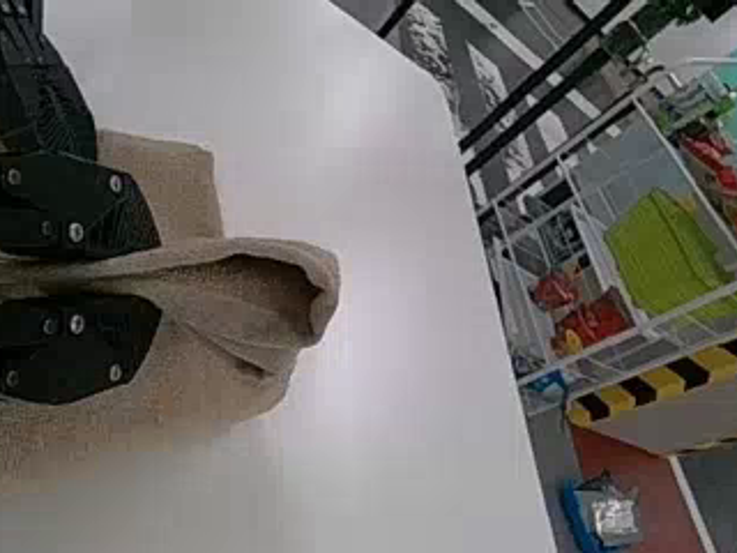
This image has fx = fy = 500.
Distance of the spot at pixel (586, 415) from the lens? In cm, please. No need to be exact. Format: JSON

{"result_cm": 219}

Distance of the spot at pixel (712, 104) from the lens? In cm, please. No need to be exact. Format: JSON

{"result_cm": 153}

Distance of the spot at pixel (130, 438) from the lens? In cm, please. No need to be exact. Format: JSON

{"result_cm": 26}

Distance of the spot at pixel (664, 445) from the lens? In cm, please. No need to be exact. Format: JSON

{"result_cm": 246}

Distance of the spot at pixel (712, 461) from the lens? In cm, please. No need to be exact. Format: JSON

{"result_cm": 301}

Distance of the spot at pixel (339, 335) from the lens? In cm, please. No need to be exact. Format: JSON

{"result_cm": 41}

